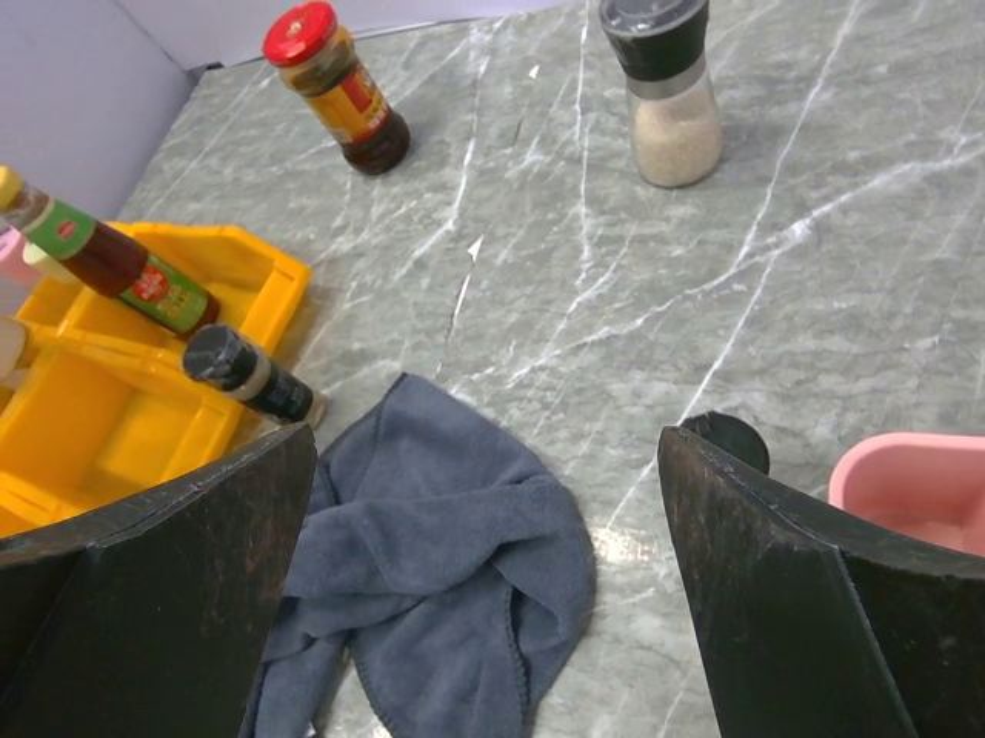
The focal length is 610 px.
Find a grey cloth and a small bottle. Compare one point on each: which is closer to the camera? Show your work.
Grey cloth: at (442, 561), depth ≈ 34.3 cm
Small bottle: at (313, 53), depth ≈ 45.9 cm
Comparison: 34.3 < 45.9
Closer: grey cloth
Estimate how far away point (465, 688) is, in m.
0.333
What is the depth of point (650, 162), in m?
0.426
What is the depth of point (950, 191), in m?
0.363
